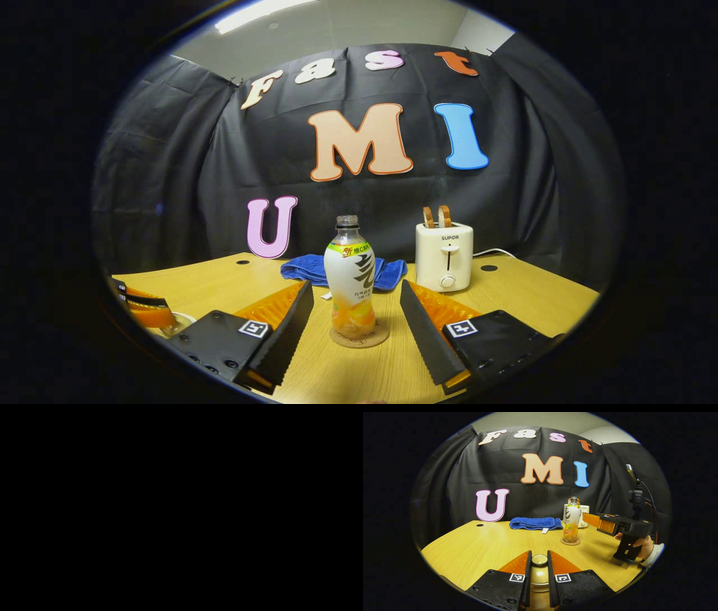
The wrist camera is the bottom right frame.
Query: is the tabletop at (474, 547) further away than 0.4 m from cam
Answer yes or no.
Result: No.
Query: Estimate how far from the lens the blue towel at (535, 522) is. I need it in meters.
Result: 0.616 m.
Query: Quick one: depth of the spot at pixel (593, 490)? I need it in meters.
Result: 0.897 m.
